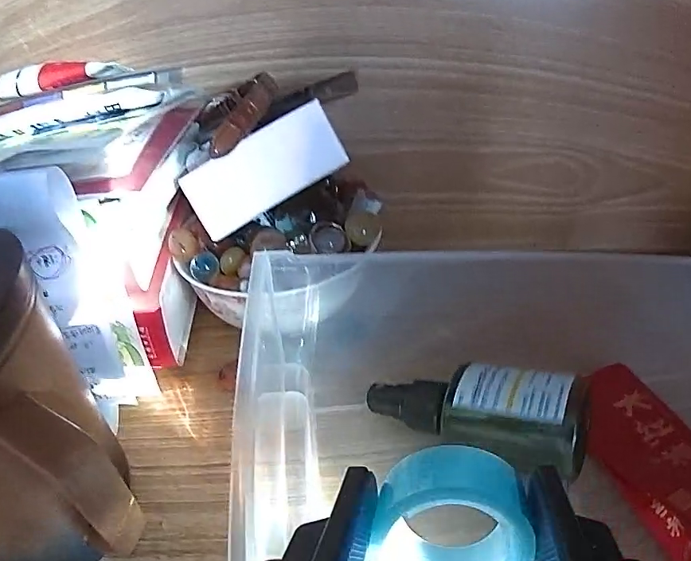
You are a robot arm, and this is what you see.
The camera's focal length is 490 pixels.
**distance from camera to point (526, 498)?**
The depth is 3.9 in.

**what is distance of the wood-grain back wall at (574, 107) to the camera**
I'd say 10.9 in.

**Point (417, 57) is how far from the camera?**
It's about 10.2 in away.

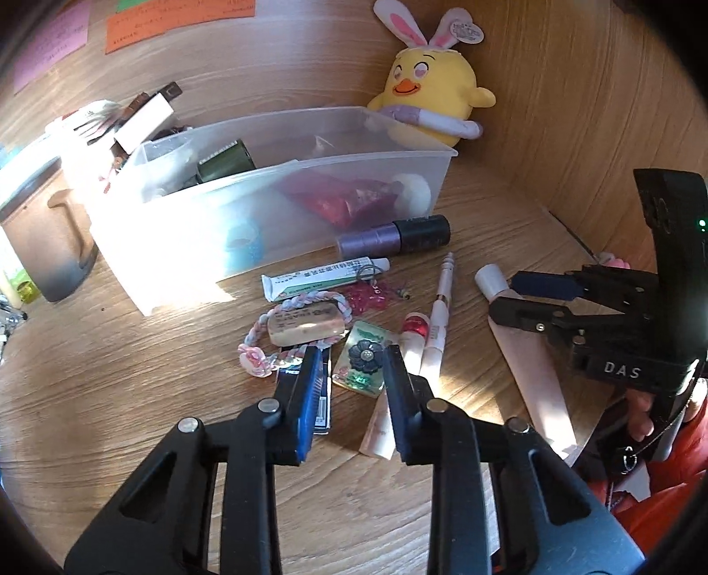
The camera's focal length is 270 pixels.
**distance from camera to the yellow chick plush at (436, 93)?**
The depth is 10.9 in.

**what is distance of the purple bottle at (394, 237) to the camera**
I'd say 7.5 in.

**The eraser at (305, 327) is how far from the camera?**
It's about 5.5 in away.

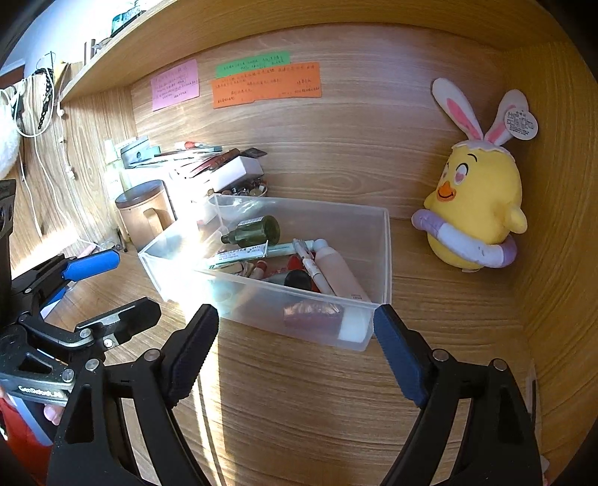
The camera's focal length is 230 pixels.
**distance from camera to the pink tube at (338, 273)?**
The depth is 9.4 in.

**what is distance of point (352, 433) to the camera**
I'd say 5.3 in.

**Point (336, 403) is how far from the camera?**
It's about 6.2 in away.

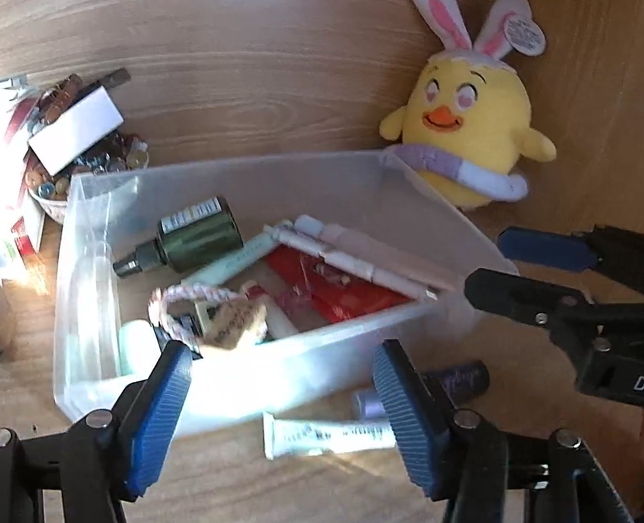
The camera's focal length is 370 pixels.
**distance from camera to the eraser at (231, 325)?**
The depth is 7.5 in.

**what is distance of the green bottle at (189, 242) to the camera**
I'd say 9.0 in.

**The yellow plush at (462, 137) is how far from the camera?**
It's about 13.0 in away.

